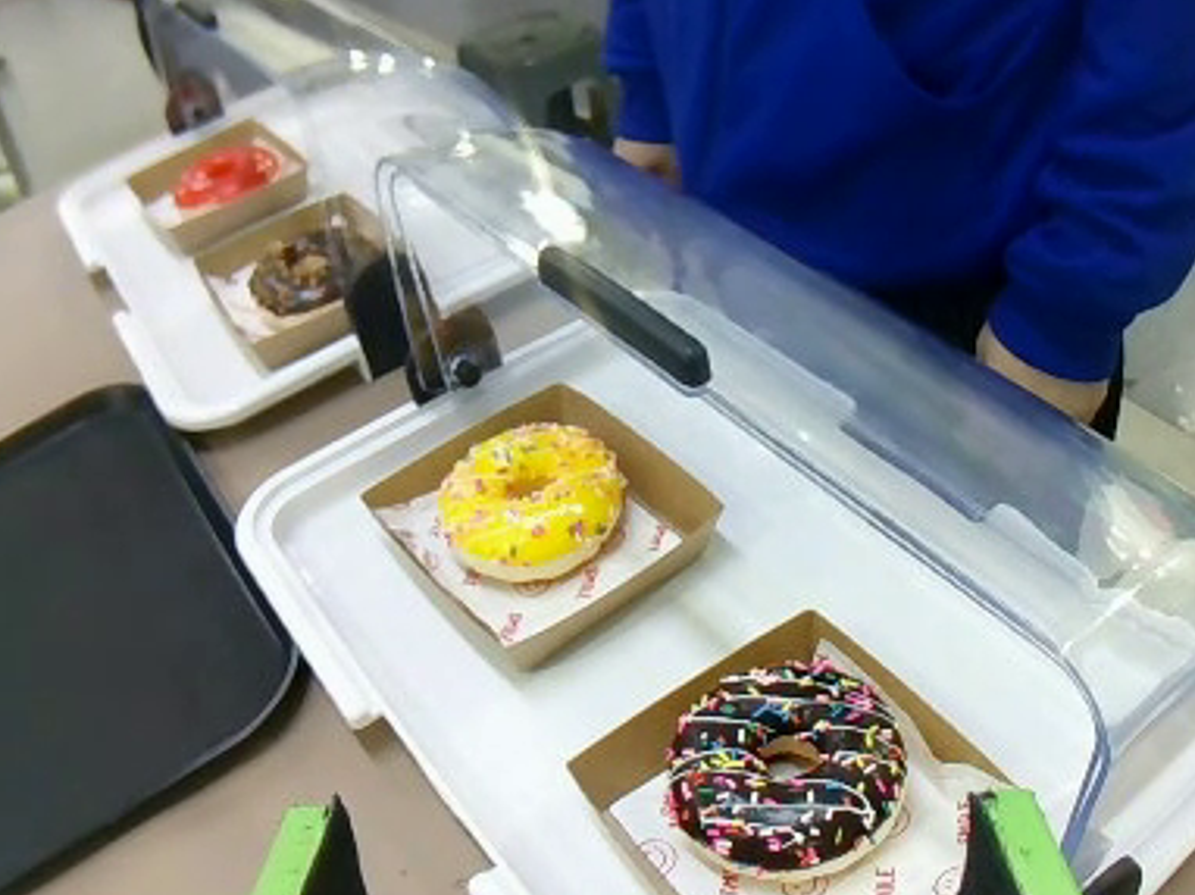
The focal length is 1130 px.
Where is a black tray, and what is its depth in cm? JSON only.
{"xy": [61, 636], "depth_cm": 54.2}
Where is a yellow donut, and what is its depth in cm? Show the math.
Location: (533, 496)
Endpoints: (445, 533), (620, 474)
Size in the image = √((620 - 445)² + (533 - 474)²) = 185 px
True size ≈ 9.2 cm
Depth = focal length · true size / size in the image = 1130 · 9.2 / 185 = 56.2 cm
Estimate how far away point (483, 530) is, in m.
0.541
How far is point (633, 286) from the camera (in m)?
0.408
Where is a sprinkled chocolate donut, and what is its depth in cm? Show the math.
Location: (811, 818)
Endpoints: (671, 768), (905, 768)
Size in the image = 905 - 671 = 234 px
True size ≈ 9.1 cm
Depth = focal length · true size / size in the image = 1130 · 9.1 / 234 = 43.9 cm
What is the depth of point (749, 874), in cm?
41.1
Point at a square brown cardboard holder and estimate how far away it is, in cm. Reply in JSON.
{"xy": [674, 496], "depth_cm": 56.1}
